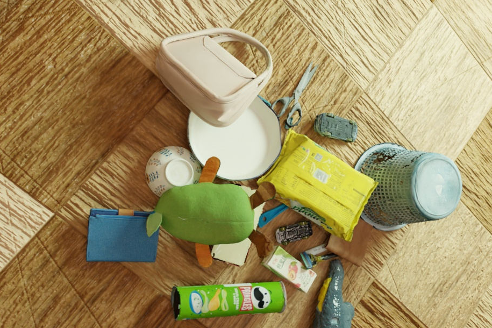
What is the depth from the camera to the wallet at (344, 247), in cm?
118.6
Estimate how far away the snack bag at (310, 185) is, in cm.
109.8
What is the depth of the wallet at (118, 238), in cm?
96.9
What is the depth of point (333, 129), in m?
1.157
